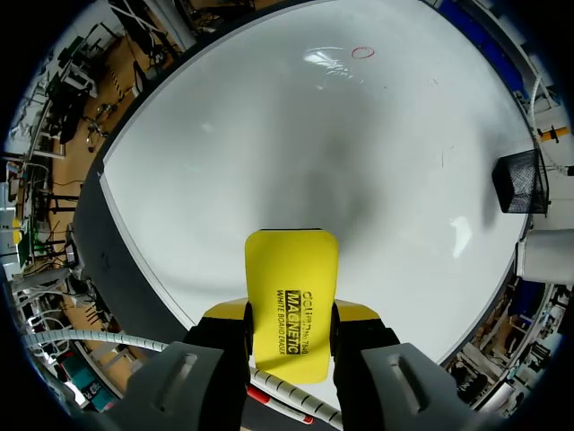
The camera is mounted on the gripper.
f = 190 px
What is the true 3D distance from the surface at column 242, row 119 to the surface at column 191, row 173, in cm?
7.2 cm
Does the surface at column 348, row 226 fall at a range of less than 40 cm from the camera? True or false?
true
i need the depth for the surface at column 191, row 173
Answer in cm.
16.4 cm
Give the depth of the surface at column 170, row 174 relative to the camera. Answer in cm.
16.4 cm
